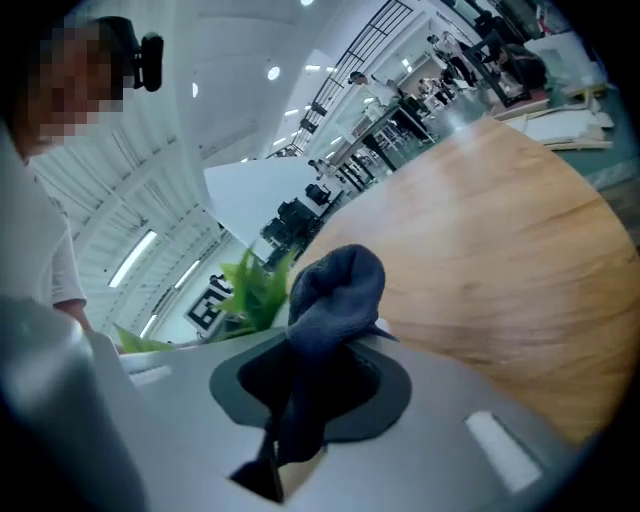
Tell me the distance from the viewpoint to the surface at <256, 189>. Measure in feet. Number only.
12.4
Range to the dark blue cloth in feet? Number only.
0.3
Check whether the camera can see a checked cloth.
no
